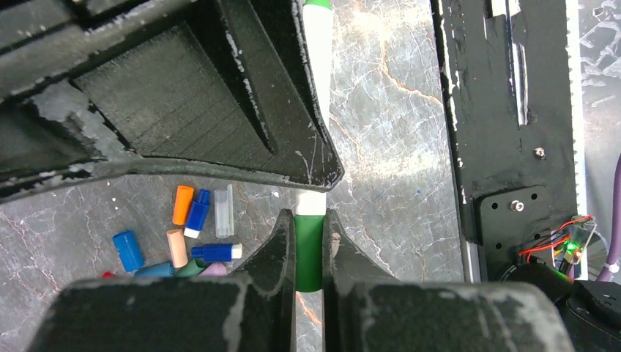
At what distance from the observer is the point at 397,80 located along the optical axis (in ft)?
0.886

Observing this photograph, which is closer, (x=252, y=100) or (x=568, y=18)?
(x=252, y=100)

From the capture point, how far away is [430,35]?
268 millimetres

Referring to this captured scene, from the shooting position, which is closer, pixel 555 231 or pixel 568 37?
pixel 568 37

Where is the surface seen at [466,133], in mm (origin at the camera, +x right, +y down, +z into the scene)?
(136, -39, 284)

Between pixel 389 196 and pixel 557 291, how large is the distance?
15.0 centimetres

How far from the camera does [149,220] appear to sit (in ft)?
0.862

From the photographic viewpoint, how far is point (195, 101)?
0.264 feet

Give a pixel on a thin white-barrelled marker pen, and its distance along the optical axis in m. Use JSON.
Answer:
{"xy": [311, 203], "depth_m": 0.123}

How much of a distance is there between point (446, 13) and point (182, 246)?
0.296m

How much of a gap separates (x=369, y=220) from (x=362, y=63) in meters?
0.136

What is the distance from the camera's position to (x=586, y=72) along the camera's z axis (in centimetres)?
28.6

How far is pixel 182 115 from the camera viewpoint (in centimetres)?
7.8

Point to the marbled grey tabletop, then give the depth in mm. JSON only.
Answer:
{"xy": [388, 147], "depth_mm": 278}

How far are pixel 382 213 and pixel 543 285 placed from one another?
5.61 inches

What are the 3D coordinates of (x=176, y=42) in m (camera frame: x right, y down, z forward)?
(-0.033, -0.032, 0.075)

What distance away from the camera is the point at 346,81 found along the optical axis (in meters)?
0.265

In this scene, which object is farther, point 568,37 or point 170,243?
point 568,37

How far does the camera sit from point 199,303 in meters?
0.033
